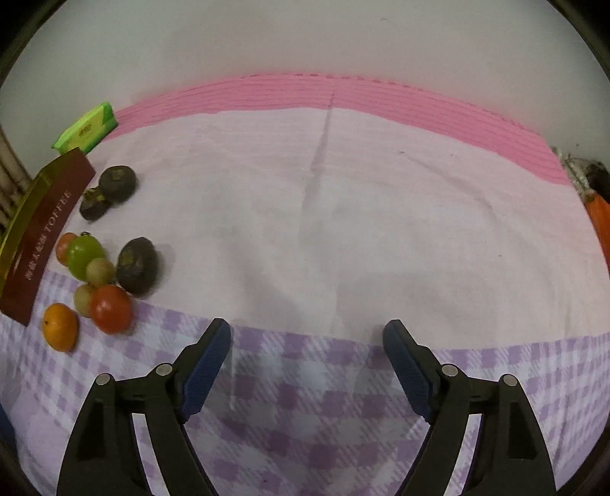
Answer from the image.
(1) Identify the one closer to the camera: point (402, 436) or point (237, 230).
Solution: Point (402, 436).
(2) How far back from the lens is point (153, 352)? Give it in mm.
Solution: 112 millimetres.
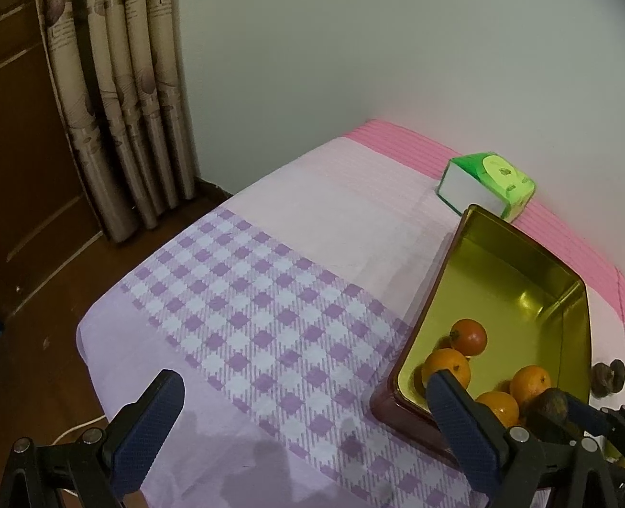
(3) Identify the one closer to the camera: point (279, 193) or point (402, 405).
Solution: Point (402, 405).
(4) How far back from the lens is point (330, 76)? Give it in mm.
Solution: 547 millimetres.
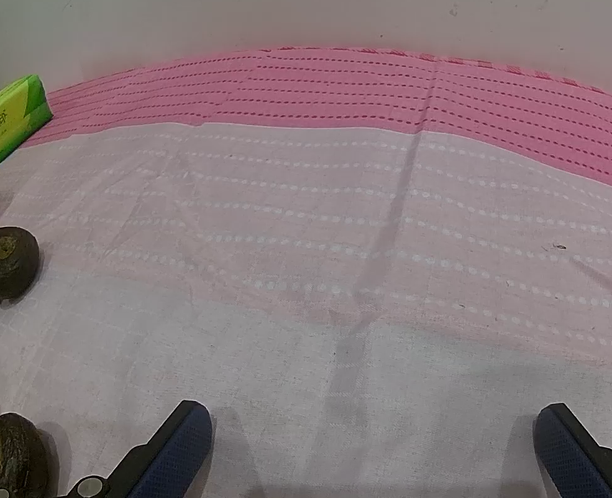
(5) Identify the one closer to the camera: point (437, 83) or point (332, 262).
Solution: Point (332, 262).
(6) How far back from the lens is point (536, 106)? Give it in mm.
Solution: 230 millimetres.
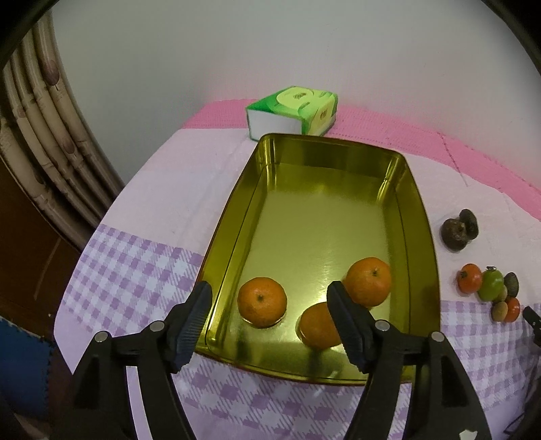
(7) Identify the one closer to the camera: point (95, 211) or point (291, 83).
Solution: Point (291, 83).
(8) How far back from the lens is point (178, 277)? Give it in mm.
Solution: 186 millimetres.
